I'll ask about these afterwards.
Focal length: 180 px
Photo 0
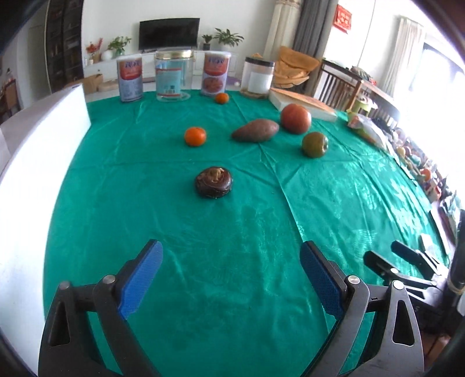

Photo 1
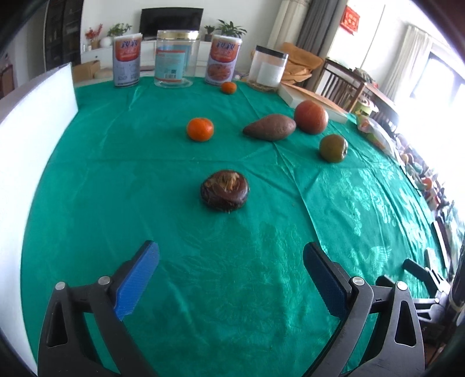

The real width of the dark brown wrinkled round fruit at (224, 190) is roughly 1.7 inches.
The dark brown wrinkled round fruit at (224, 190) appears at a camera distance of 5.9 inches.
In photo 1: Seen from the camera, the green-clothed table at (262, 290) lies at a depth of 4.9 inches.
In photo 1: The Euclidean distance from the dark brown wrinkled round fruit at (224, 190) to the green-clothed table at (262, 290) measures 3.5 inches.
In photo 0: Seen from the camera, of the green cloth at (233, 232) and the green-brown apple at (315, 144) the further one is the green-brown apple.
